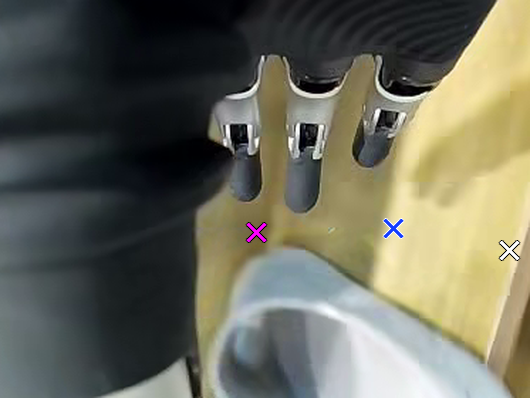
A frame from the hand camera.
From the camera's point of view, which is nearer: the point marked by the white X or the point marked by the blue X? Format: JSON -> {"estimate": "point marked by the white X"}
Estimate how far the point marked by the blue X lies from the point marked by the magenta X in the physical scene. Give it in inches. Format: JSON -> {"estimate_in": 5.7}
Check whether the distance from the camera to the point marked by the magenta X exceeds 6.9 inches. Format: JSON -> {"estimate": true}
